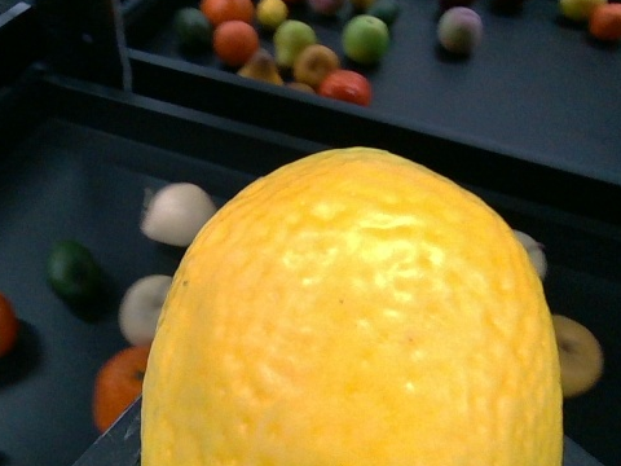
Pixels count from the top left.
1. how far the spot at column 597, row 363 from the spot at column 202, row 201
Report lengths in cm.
47.3cm
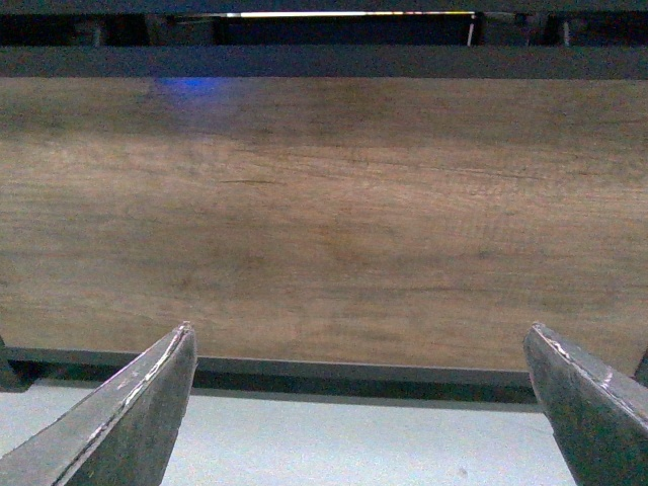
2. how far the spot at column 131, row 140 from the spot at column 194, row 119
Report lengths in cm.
8.0cm
